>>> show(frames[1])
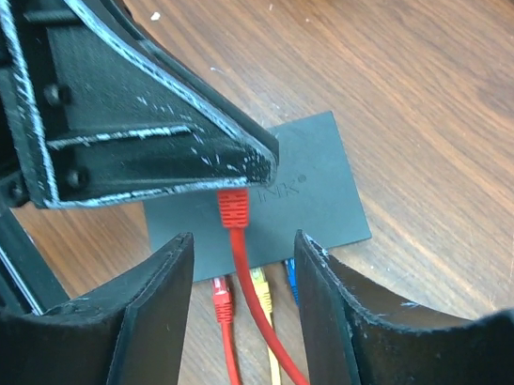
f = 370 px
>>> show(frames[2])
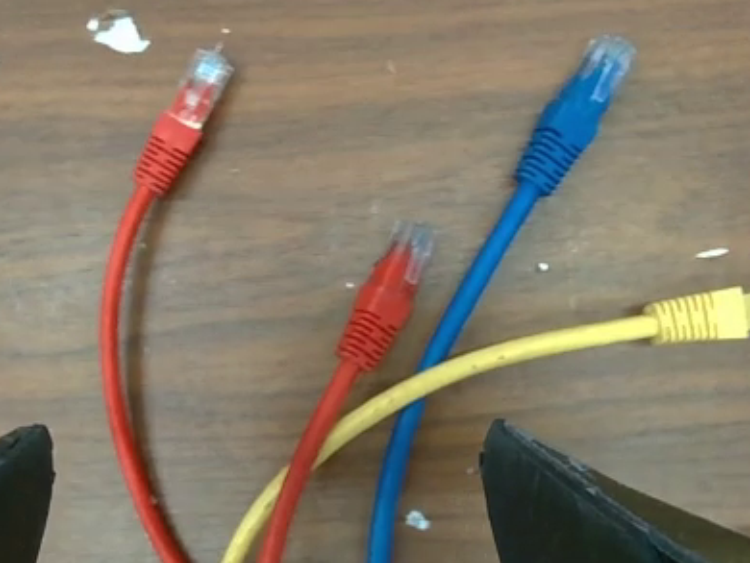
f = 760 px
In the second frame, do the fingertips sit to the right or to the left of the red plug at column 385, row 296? left
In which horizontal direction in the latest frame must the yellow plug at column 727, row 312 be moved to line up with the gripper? left
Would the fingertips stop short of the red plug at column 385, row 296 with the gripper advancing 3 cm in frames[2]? Yes.
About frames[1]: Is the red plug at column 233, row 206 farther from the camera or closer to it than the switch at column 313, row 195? closer
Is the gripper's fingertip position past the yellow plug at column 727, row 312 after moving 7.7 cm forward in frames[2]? Yes.
